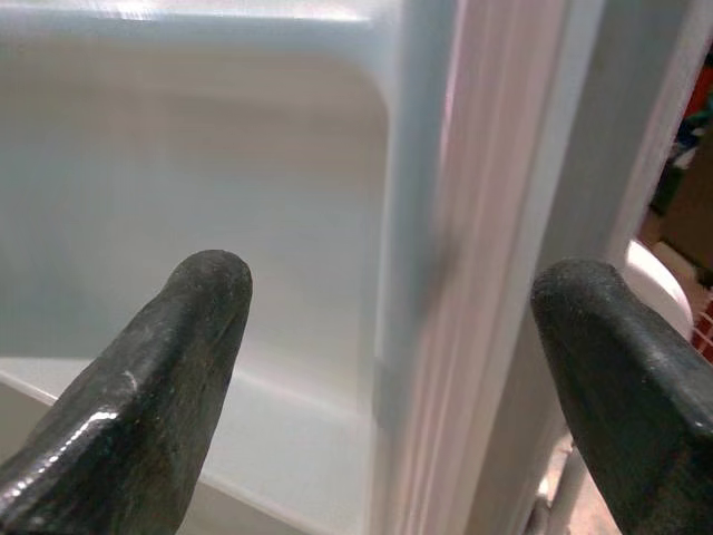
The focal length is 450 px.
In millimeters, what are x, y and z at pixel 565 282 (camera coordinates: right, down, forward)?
(42, 4, 88)

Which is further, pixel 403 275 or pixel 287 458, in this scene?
pixel 287 458

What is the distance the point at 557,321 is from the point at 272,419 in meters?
0.193

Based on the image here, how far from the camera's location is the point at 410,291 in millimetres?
127

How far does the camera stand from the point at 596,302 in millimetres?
80

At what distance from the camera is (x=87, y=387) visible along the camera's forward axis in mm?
58

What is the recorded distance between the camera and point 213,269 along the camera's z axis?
0.088m

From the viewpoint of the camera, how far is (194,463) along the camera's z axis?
73 mm

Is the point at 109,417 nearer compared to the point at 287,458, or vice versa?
the point at 109,417

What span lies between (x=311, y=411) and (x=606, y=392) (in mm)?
194

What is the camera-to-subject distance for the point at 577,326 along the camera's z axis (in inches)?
3.26

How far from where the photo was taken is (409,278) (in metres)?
0.126

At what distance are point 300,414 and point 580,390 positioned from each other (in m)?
0.190

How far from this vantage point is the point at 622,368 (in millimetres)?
70

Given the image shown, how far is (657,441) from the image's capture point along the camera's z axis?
62mm

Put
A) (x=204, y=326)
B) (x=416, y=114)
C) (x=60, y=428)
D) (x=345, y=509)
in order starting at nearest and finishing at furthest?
(x=60, y=428), (x=204, y=326), (x=416, y=114), (x=345, y=509)

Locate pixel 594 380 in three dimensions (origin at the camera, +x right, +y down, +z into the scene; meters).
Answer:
(0.042, 0.020, 0.077)

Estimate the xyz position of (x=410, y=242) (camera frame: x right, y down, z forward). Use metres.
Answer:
(0.016, -0.006, 0.126)

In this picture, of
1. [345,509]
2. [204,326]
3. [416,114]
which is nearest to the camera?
[204,326]

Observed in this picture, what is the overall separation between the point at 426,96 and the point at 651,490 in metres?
0.088

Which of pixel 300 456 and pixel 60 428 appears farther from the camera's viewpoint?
pixel 300 456

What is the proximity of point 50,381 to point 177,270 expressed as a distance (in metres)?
0.242
